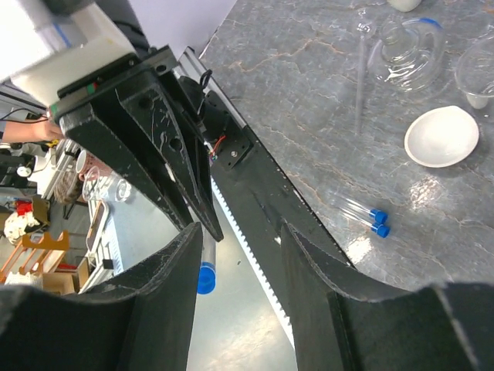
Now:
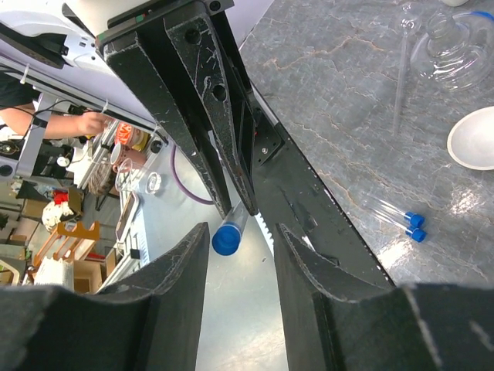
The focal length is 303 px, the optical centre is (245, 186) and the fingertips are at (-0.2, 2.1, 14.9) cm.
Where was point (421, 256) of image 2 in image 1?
[386, 250]
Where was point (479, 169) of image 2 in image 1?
[434, 167]
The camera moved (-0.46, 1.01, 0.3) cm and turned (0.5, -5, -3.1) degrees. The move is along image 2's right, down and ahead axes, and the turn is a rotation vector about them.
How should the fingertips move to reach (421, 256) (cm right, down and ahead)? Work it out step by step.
Match in image 1: (386, 250)
Lens distortion: small
Corrected for the turn = (386, 250) rotated by (-0.5, 5, 3.1) degrees = (416, 264)
Shift in y = 264 - 256 = 8 px, too small to triangulate
Depth by eye ≈ 32.0 cm
Right of the camera ≈ 18.9 cm
Down from the camera ≈ 7.5 cm
From the fingertips = (right, down, depth) - fingertips = (18.9, 7.5, 32.0) - (-0.2, 2.1, 14.9) = (19.1, 5.4, 17.1) cm
Would the fingertips close on that exact spot? no
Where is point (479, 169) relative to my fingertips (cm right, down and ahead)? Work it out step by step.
Match in image 1: (434, 167)
Lens distortion: small
Corrected for the turn = (434, 167) rotated by (-0.5, 5, 3.1) degrees = (474, 180)
Shift in y = 180 - 169 = 11 px
Pixels from centre = 180 - 186 = -6 px
Depth = (focal length * move down - pixels from centre * move ahead) / shift = (303 * 1.01 - (-6) * 0.3) / 11 = (306.03 - (-1.8)) / 11 = 307.83 / 11 = 28.0 cm
Right of the camera ≈ 22.0 cm
Down from the camera ≈ -1.6 cm
From the fingertips = (right, down, depth) - fingertips = (22.0, -1.6, 28.0) - (-0.2, 2.1, 14.9) = (22.2, -3.7, 13.1) cm
Would the fingertips close on that exact spot? no
